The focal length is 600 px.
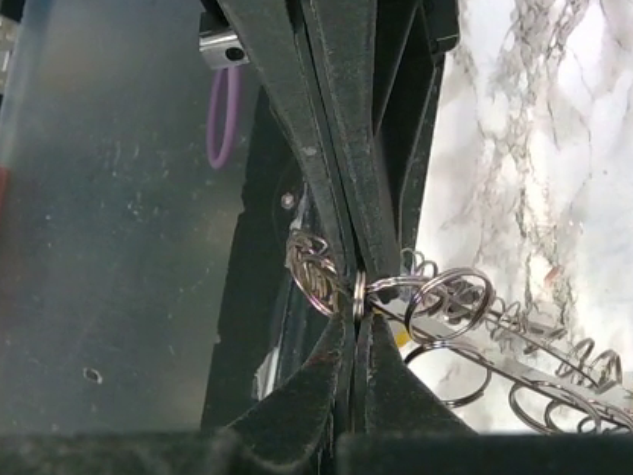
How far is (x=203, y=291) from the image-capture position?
485 millimetres

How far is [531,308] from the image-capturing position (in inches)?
13.20

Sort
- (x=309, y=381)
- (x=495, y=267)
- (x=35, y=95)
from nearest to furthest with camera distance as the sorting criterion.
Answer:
(x=309, y=381) < (x=495, y=267) < (x=35, y=95)

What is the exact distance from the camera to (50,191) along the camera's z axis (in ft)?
2.060

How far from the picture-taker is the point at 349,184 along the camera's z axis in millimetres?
134

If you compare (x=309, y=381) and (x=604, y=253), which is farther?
(x=604, y=253)

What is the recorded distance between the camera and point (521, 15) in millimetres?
373

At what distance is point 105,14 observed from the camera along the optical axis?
63.3cm

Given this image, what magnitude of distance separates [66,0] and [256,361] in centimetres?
47.6

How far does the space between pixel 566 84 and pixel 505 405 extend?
19.5cm

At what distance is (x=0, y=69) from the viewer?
0.730m

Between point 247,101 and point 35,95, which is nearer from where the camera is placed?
point 247,101

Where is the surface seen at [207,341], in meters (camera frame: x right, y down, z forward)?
(-0.082, 0.081, 0.472)

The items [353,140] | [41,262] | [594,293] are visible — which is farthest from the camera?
[41,262]

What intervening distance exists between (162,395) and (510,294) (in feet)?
0.960

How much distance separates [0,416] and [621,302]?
1.875 ft

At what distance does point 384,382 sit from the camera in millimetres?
97

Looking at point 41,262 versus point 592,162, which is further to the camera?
point 41,262

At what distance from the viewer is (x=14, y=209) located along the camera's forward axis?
25.91 inches

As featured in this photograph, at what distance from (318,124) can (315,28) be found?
2.0 cm

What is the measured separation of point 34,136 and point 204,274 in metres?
0.304

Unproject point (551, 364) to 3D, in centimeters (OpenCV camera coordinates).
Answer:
(13.5, 7.3, 32.8)

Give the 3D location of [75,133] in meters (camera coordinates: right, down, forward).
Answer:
(-0.237, -0.103, 0.623)
